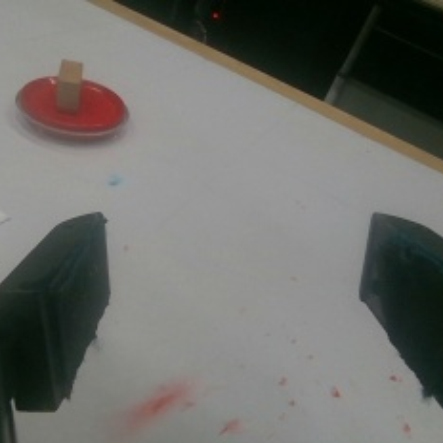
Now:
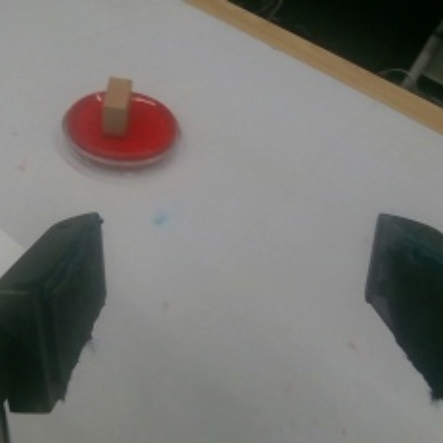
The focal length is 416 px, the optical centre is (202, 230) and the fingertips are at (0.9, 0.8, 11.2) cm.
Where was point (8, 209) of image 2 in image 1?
out of view
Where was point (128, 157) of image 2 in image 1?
[82, 129]
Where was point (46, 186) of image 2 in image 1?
[2, 152]
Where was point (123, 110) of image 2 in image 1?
[77, 86]
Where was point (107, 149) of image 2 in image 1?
[61, 122]
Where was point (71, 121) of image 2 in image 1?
[24, 97]
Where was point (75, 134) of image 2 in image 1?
[29, 108]
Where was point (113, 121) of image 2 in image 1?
[68, 96]
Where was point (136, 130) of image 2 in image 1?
[87, 109]
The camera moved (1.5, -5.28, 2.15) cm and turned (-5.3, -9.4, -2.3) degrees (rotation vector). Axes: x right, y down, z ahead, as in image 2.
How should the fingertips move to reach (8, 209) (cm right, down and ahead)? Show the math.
Match in image 1: out of view, so can't triangulate
Estimated depth ≈ 23.9 cm
Right of the camera = (x − centre x) × depth ÷ focal length = (8 − 202) × 23.9 ÷ 416 = -11.1 cm
Down from the camera = (y − centre y) × depth ÷ focal length = (209 − 230) × 23.9 ÷ 416 = -1.2 cm
Offset = (right, down, depth) − fingertips = (-11.1, -1.2, 23.9) − (0.9, 0.8, 11.2) = (-12.0, -2.0, 12.7) cm
Between the fingers? no
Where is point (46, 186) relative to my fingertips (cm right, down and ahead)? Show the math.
Match in image 1: (2, 152)
Lens distortion: small
With the camera's turn undone = (2, 152) rotated by (5.3, 9.4, 2.3) degrees = (81, 111)
Parallax in y = 111 − 186 = -75 px
Pixels from centre = 111 − 230 = -119 px
Depth = (focal length × move down − pixels from centre × move ahead) ÷ parallax = (416 × (-5.28) − (-119) × 2.15) ÷ (-75) = (-2196.48 − (-255.85)) ÷ (-75) = -1940.63 ÷ (-75) = 25.9 cm
Right of the camera = (x − centre x) × depth ÷ focal length = (46 − 202) × 25.9 ÷ 416 = -9.7 cm
Down from the camera = (y − centre y) × depth ÷ focal length = (186 − 230) × 25.9 ÷ 416 = -2.7 cm
Offset = (right, down, depth) − fingertips = (-9.7, -2.7, 25.9) − (0.9, 0.8, 11.2) = (-10.6, -3.5, 14.7) cm
Between the fingers? no
